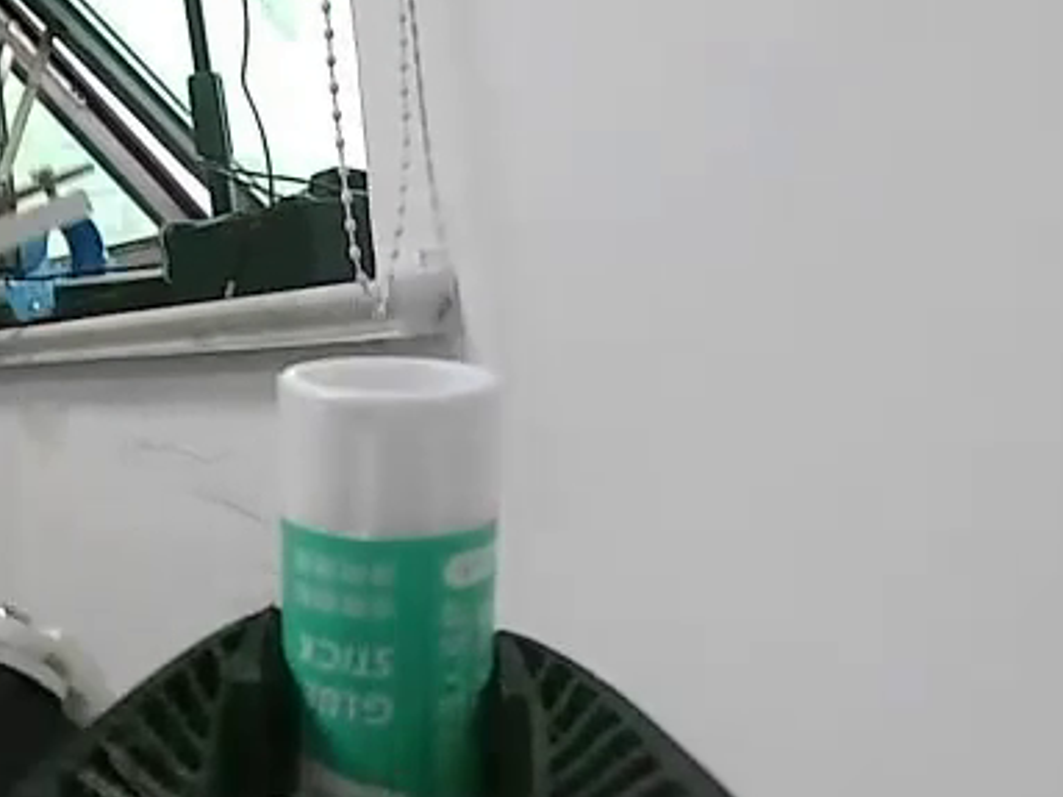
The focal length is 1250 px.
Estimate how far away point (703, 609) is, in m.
0.558
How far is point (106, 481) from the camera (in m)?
1.008
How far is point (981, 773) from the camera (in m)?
0.462
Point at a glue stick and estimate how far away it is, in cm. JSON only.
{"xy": [384, 676], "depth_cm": 11.4}
